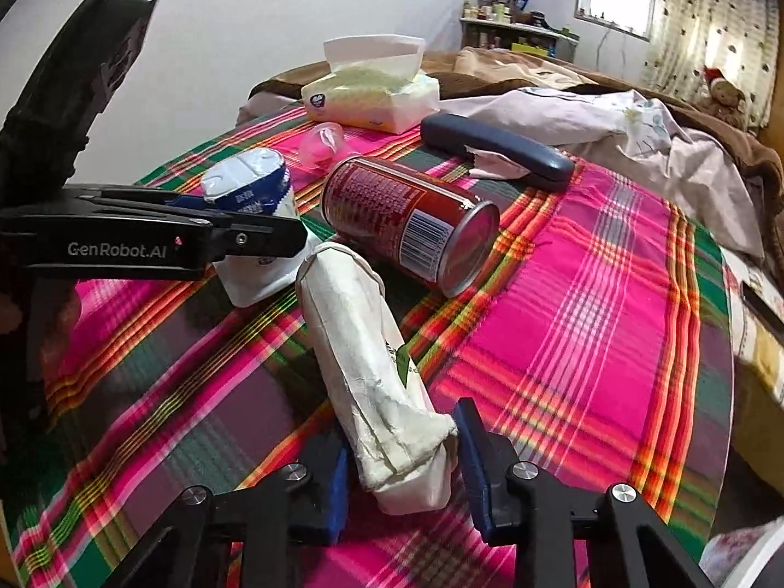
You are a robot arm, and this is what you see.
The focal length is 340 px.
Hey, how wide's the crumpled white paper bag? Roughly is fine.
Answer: 1 in
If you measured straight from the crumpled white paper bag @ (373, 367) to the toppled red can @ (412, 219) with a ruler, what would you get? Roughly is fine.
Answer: 3 in
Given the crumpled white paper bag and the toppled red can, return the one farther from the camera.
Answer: the toppled red can
